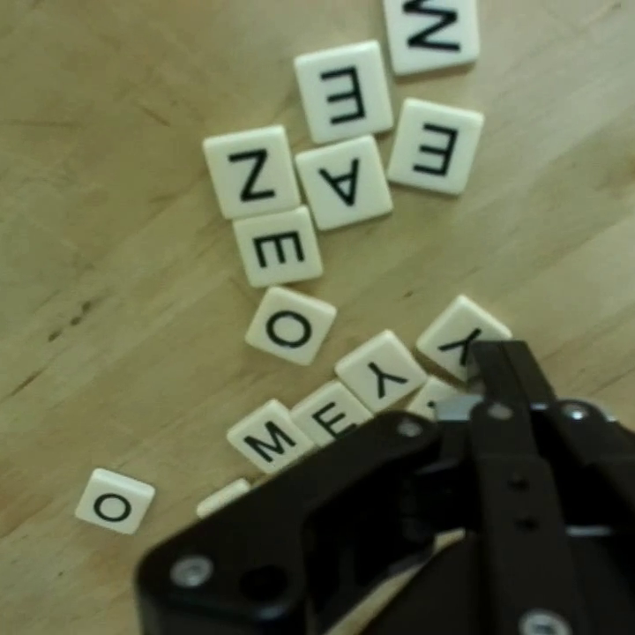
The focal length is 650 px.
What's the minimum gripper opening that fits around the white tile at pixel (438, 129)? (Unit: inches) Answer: 0.7
